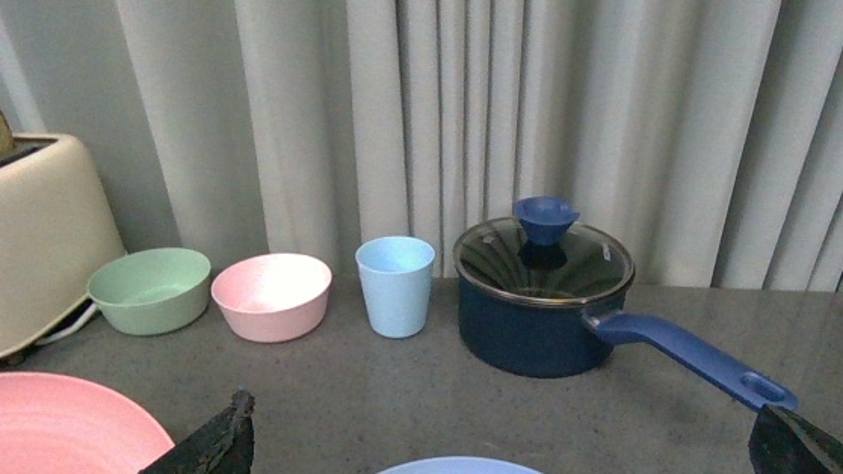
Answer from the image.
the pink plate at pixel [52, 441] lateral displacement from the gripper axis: 28.6 centimeters to the left.
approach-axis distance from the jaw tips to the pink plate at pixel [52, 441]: 23.0 centimeters.
